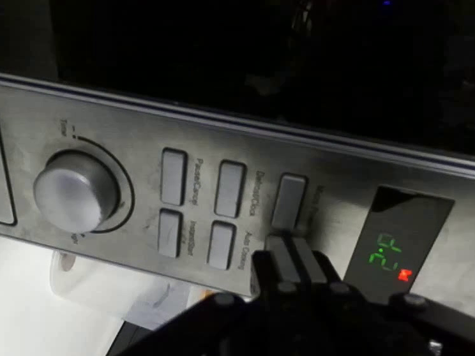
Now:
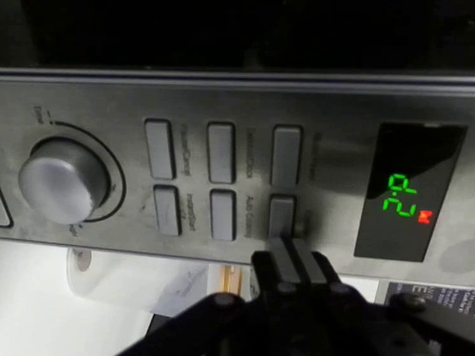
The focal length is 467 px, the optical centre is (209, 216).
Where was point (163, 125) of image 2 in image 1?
[180, 156]
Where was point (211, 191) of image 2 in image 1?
[214, 222]
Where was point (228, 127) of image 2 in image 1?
[240, 168]
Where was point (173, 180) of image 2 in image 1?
[180, 206]
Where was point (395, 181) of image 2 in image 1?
[383, 239]
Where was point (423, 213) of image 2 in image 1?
[404, 271]
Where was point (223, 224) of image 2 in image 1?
[220, 254]
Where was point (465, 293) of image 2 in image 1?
hidden
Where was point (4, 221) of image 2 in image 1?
[8, 219]
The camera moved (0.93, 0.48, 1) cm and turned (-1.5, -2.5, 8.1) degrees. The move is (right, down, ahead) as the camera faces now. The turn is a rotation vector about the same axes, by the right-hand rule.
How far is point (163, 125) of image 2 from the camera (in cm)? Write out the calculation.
Match in image 1: (180, 156)
Lens distortion: small
Corrected for the turn = (180, 156) rotated by (1.5, 2.5, -8.1) degrees = (191, 147)
Disparity in x = 191 - 163 = 28 px
Pixels from centre = 191 - 209 = -18 px
Depth = (focal length * move right - pixels from centre * move ahead) / disparity = (467 * 0.93 - (-18) * 1) / 28 = (434.31 - (-18)) / 28 = 452.31 / 28 = 16.2 cm
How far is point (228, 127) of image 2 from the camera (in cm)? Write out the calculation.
Match in image 1: (240, 168)
Lens distortion: small
Corrected for the turn = (240, 168) rotated by (1.5, 2.5, -8.1) degrees = (253, 150)
Disparity in x = 253 - 228 = 25 px
Pixels from centre = 253 - 209 = 44 px
Depth = (focal length * move right - pixels from centre * move ahead) / disparity = (467 * 0.93 - 44 * 1) / 25 = (434.31 - 44) / 25 = 390.31 / 25 = 15.6 cm
